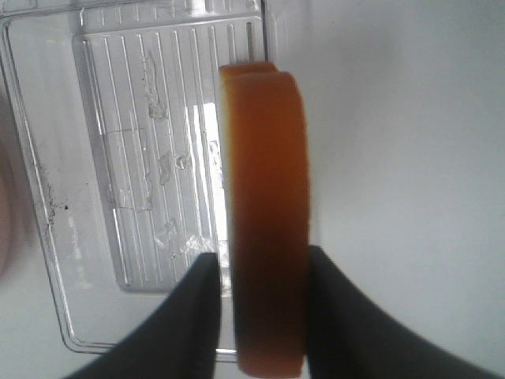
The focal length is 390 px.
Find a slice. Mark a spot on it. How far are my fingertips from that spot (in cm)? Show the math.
Where the fingertips would meet: at (253, 277), depth ≈ 12.0 cm
Slice: at (267, 171), depth ≈ 9.4 cm
Forward = object depth - fingertip depth = 9.4 - 12.0 = -2.6 cm
Right of the fingertips ≈ 0.3 cm
Down from the fingertips ≈ -3.2 cm
Distance = sqrt(forward^2 + right^2 + down^2) = sqrt((-2.6)^2 + 0.3^2 + (-3.2)^2) = 4.1 cm
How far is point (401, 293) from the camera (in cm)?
24.6
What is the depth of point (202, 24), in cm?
22.4
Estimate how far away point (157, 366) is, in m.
0.065
